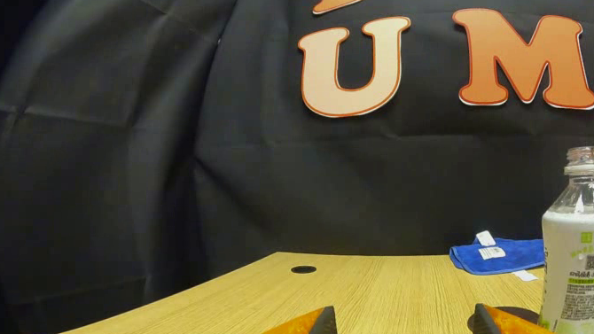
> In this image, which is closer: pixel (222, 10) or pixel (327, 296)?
Pixel (327, 296)
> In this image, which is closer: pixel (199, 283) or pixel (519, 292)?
Pixel (519, 292)
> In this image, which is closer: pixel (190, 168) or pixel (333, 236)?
Pixel (333, 236)
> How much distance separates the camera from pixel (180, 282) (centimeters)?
75.5 centimetres
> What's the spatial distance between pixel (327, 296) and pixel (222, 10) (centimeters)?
105.6 centimetres
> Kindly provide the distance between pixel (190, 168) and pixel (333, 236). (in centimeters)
49.6 centimetres
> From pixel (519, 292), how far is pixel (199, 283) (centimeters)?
86.2 centimetres
